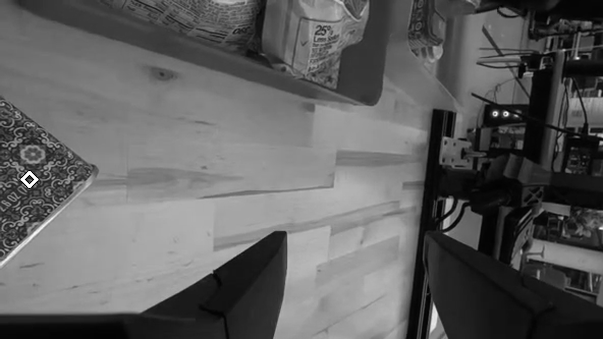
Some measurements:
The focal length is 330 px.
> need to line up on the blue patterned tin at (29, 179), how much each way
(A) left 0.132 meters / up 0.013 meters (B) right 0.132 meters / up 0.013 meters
(A)
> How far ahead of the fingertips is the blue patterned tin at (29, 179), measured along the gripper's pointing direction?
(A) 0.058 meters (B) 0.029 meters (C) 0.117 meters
(B)
